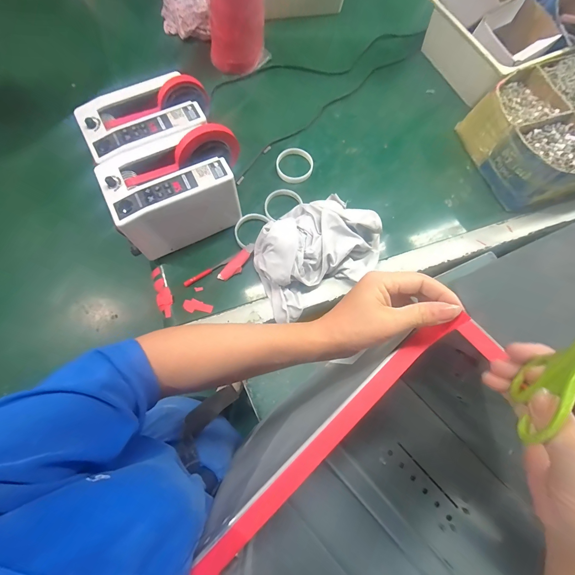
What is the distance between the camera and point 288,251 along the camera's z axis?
0.52m

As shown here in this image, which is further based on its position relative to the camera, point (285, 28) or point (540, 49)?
point (285, 28)

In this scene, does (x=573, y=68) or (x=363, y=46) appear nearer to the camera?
(x=573, y=68)

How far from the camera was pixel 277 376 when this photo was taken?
541 millimetres

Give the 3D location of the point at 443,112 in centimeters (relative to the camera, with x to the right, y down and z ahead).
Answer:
(39.4, -44.2, 71.8)

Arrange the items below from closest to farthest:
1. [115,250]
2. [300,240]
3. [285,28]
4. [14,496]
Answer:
[14,496]
[300,240]
[285,28]
[115,250]

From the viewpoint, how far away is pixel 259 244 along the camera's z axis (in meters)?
0.56

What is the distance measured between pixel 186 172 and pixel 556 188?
71.6 centimetres

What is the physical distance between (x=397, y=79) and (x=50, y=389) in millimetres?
956

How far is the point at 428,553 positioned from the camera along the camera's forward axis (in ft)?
1.59

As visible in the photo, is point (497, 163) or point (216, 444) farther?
point (497, 163)

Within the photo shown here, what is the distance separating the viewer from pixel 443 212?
2.082 feet

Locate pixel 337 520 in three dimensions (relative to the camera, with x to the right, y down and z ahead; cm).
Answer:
(9.1, 42.8, 52.4)

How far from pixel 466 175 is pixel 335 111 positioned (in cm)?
35.1

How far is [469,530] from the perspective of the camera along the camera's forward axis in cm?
47.1

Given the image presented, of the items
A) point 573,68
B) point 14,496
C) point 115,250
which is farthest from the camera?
point 115,250

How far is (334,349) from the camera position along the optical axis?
0.23m

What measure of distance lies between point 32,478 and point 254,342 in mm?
165

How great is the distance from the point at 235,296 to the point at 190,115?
347 mm

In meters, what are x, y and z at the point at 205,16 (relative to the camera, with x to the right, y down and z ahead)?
(-0.215, -0.707, 0.733)

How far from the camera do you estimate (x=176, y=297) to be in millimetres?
562

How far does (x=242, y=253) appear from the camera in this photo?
1.895ft

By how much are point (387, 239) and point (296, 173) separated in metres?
0.25
